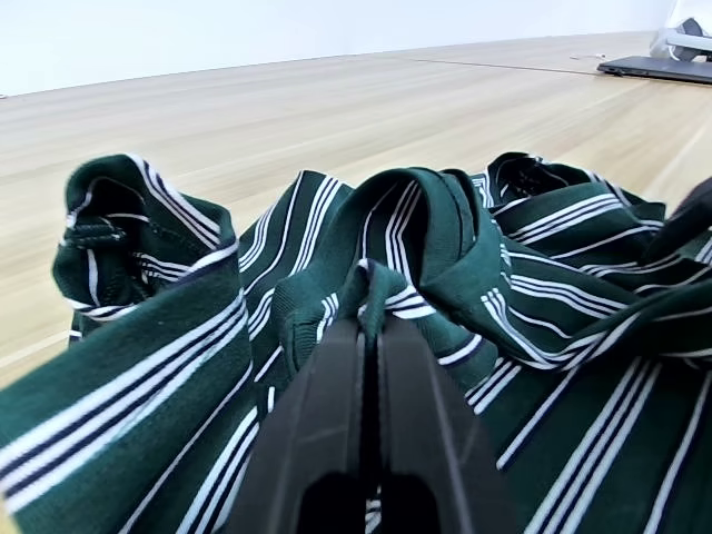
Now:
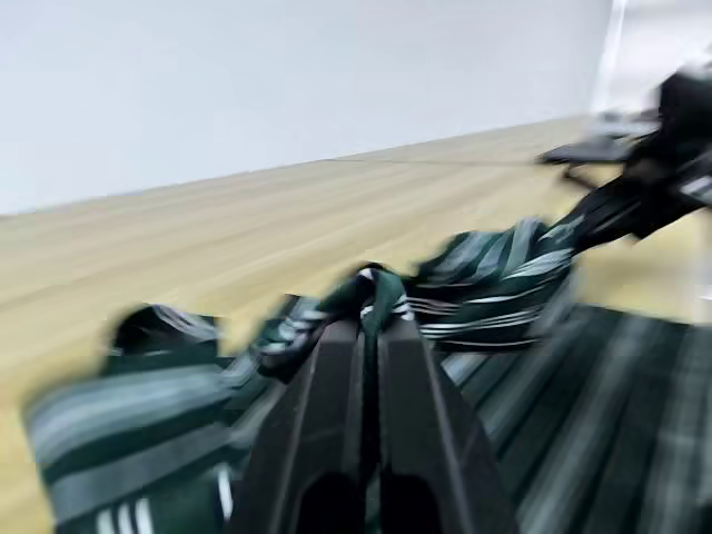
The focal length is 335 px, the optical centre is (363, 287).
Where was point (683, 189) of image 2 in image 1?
out of view
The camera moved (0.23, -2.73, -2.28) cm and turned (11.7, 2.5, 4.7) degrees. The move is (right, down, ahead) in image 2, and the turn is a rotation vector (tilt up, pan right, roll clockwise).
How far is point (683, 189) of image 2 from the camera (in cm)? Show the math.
In image 1: out of view, so can't triangulate
Depth ≈ 22.4 cm
